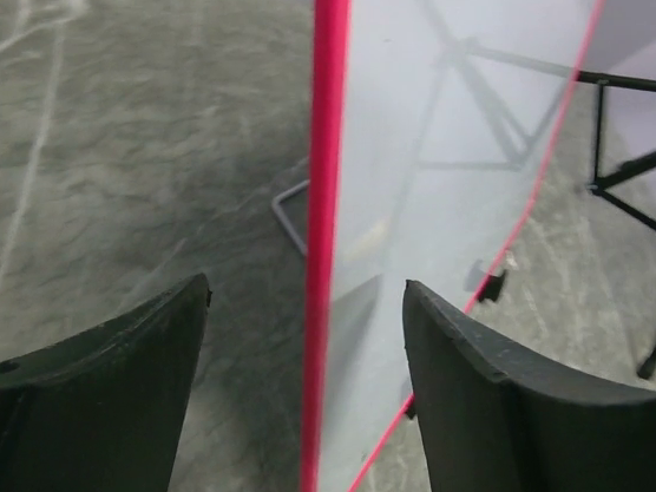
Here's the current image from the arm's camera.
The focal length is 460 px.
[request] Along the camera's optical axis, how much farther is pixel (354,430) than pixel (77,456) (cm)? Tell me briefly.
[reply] 13.8 cm, approximately.
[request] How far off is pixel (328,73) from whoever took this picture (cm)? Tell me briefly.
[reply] About 9.0 cm.
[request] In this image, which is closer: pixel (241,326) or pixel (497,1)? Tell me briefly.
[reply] pixel (497,1)
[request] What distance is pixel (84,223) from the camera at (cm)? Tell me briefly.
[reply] Maybe 24.1 cm.
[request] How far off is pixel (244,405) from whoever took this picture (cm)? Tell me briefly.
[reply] About 25.8 cm from the camera.
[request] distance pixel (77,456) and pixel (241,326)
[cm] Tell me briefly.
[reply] The distance is about 20.3 cm.
